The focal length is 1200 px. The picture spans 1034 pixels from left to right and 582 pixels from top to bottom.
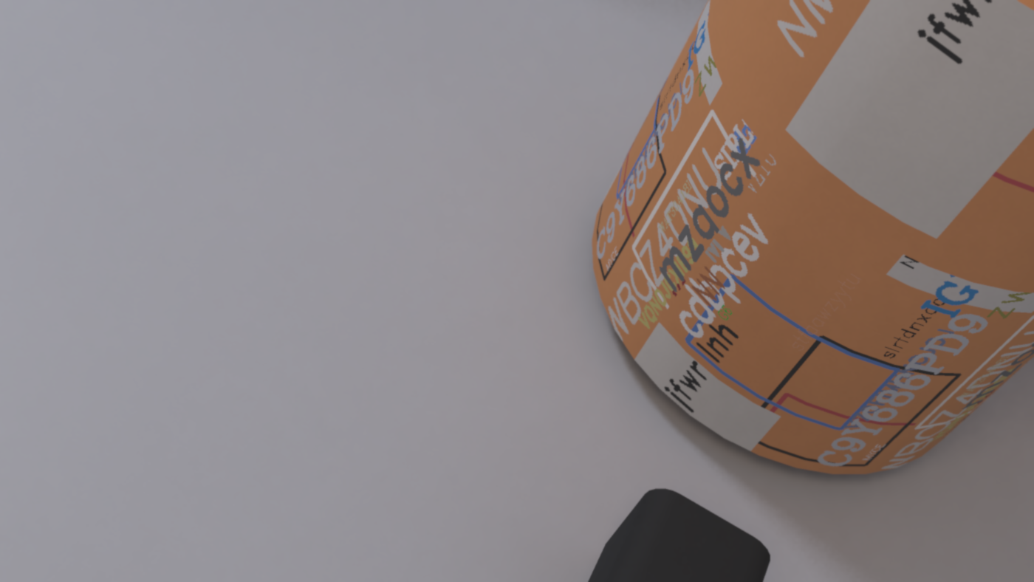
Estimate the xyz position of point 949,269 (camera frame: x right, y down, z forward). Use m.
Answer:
(0.066, -0.003, 0.184)

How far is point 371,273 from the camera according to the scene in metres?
0.23

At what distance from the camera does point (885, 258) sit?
186mm

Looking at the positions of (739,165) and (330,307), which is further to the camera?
(330,307)

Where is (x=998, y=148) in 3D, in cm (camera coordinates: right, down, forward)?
(6.7, -2.0, 16.6)

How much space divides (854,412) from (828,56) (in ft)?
0.23

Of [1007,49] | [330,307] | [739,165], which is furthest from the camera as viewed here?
[330,307]

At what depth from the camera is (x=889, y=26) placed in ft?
0.54

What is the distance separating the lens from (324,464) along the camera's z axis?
206 mm

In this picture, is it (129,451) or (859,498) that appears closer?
(129,451)

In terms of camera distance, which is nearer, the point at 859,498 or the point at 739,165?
the point at 739,165

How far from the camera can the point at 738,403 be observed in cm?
22.0

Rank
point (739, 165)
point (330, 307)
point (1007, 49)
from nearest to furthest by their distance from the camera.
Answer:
point (1007, 49) < point (739, 165) < point (330, 307)

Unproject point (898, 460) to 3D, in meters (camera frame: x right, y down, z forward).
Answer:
(0.074, 0.033, 0.232)

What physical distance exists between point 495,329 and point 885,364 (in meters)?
0.07

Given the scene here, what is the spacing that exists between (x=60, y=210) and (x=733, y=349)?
0.12m

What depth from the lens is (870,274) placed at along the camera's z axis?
0.19 metres

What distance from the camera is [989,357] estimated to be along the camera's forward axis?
20.2 centimetres

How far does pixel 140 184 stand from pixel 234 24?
0.172 ft

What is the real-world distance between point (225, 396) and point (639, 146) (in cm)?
9.0

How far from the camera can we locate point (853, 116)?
17.5 cm

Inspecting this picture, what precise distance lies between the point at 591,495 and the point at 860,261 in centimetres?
6.5

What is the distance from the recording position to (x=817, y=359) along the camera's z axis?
205 mm
